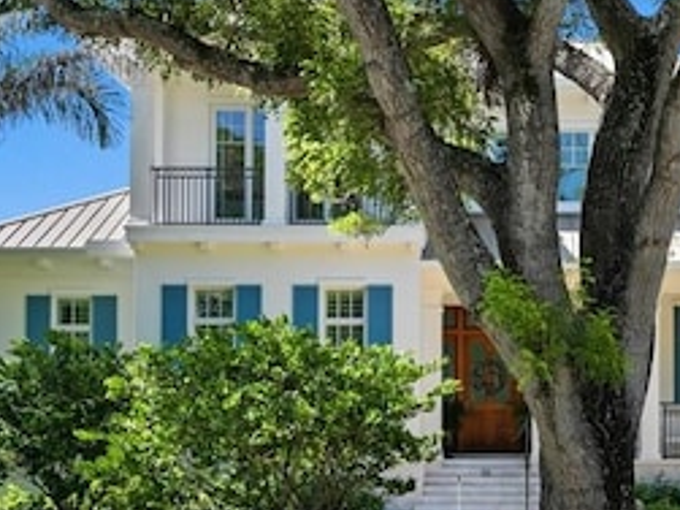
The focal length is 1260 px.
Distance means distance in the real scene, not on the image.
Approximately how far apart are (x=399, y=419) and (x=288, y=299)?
9.59m

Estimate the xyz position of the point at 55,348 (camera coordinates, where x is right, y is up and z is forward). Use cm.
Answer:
(-388, -132, 1824)

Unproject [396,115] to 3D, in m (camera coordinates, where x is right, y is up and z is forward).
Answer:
(0.40, 0.96, 8.81)

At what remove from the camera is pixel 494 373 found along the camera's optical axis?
22068 mm

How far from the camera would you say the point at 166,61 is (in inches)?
473

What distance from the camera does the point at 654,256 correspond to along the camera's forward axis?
30.8 feet

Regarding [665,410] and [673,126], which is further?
[665,410]

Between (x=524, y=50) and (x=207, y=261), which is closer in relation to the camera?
(x=524, y=50)

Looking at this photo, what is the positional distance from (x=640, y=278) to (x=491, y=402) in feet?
42.2

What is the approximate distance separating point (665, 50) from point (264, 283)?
11.9 meters

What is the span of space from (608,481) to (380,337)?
36.7 ft

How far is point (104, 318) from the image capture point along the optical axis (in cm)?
2223

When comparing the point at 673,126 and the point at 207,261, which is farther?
the point at 207,261

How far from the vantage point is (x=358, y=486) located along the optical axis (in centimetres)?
1122

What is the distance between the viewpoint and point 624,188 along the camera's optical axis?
9.50m

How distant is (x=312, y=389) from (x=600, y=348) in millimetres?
3303

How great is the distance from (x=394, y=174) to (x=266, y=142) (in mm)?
11461

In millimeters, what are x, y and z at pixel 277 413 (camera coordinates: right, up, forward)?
(-511, -1330, 10671)

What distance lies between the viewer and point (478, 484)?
64.0ft

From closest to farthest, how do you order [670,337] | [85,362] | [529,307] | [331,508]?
[529,307] → [331,508] → [85,362] → [670,337]

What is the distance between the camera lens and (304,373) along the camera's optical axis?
10.9 m

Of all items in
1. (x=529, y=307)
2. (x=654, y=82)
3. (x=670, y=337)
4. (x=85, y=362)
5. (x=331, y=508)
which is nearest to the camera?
(x=529, y=307)

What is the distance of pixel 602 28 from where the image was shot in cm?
1012
